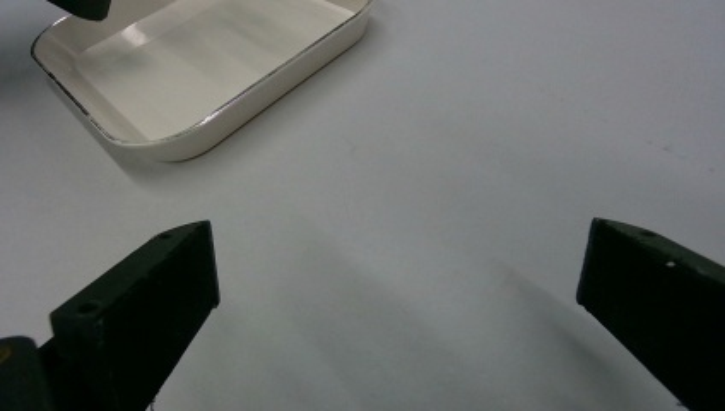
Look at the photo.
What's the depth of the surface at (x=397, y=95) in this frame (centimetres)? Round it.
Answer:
17 cm
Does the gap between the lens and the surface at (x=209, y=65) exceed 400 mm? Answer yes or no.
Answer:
no
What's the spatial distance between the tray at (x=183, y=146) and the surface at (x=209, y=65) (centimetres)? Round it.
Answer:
7 cm
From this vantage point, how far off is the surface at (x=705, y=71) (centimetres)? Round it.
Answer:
16 cm
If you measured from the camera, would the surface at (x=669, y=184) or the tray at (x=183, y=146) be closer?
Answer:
the surface at (x=669, y=184)
